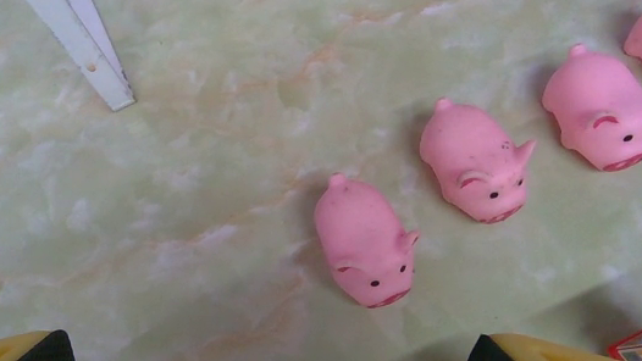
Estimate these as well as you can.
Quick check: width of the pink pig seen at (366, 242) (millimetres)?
31
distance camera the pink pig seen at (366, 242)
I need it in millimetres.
167
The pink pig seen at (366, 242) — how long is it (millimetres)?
45
